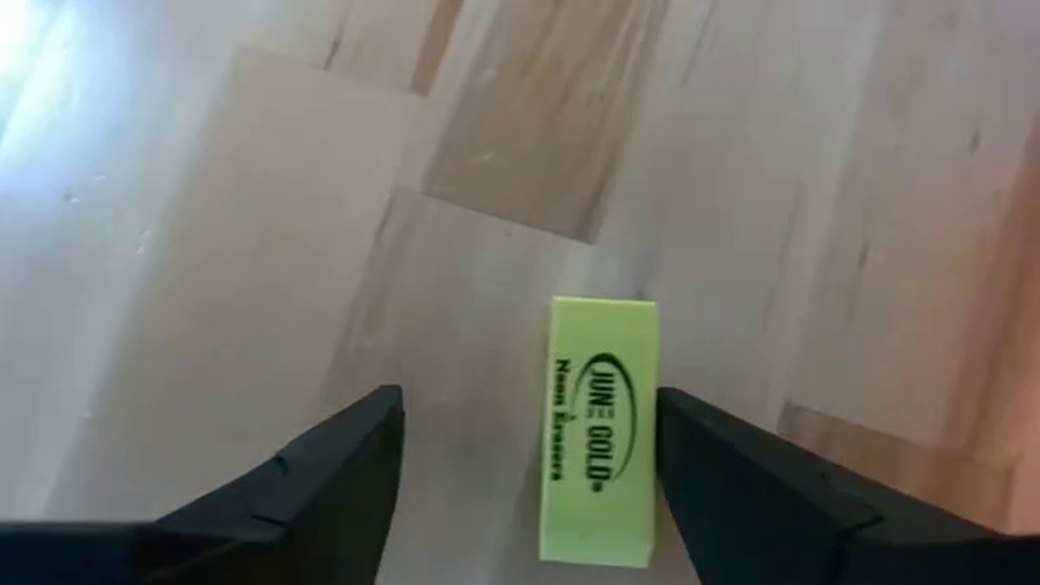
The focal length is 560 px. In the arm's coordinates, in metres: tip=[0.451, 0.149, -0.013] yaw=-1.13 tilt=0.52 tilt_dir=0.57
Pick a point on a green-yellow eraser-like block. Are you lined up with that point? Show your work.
Green-yellow eraser-like block: pixel (601, 370)
Going straight down, the gripper lands at: (540, 416)
Error right in the picture ~ 0.011 m
Error up in the picture ~ 0.008 m
Picture right, in the arm's axes = (cos(yaw), sin(yaw)) = (cos(-1.13), sin(-1.13)) = (0.427, -0.904)
Picture up, in the arm's axes = (-sin(yaw), cos(yaw)) = (0.904, 0.427)
Move = error right * picture right + error up * picture up = 0.011 * (0.427, -0.904) + 0.008 * (0.904, 0.427) = (0.012, -0.007) m
Goal = tip + move = (0.451, 0.149) + (0.012, -0.007) = (0.463, 0.142) m
Length of the move = sqrt(0.012**2 + (-0.007)**2) = 0.014 m
Lined up (within 0.02 m)? 0.014 < 0.02, so yes
